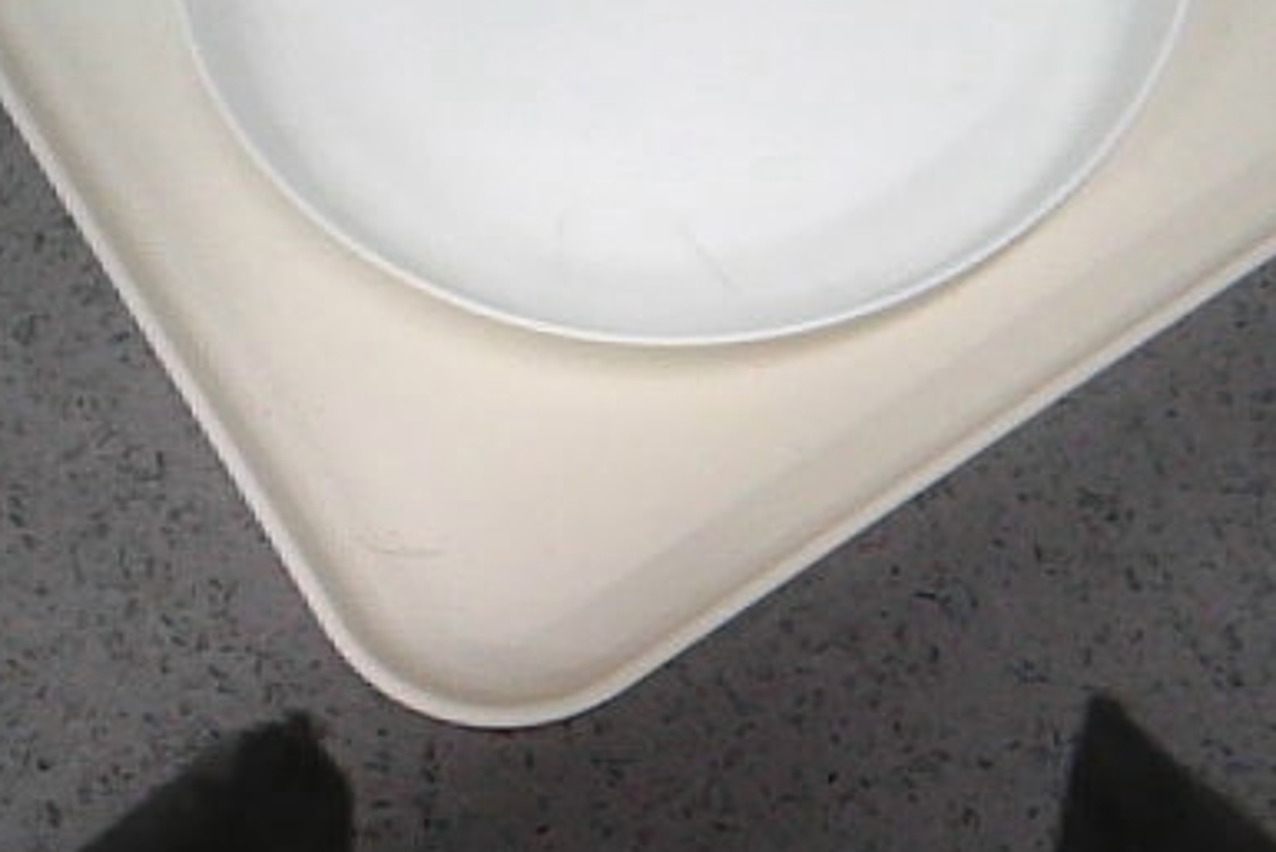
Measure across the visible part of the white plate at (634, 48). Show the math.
True size ~ 17.3 cm
Edge pixels: (197, 49), (1164, 49)
Apparent size = 1164 - 197 = 967 px
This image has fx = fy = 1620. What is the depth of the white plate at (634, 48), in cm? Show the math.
Depth = focal length * true size / apparent size = 1620 * 17.3 / 967 = 29.0 cm
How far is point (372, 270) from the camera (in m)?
0.293
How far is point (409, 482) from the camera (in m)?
0.281
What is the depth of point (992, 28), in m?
0.305
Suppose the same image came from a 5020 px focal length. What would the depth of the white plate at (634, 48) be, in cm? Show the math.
Depth = focal length * true size / apparent size = 5020 * 17.3 / 967 = 89.8 cm
